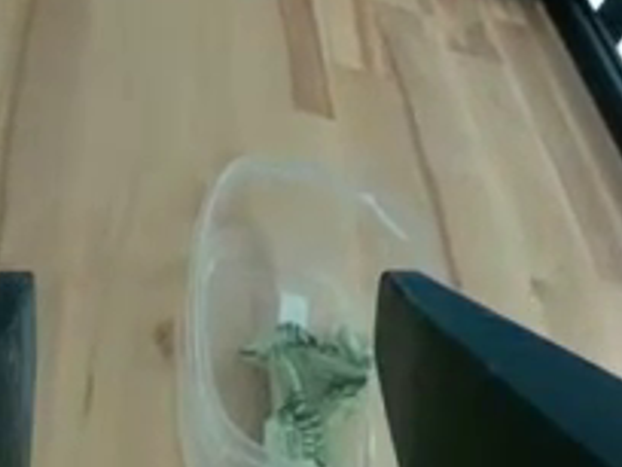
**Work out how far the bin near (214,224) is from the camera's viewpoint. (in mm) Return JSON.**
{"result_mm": 430}

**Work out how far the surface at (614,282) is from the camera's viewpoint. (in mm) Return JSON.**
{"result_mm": 519}

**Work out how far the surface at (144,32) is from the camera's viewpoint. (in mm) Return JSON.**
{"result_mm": 511}

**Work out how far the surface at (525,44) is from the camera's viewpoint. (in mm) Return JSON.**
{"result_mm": 667}

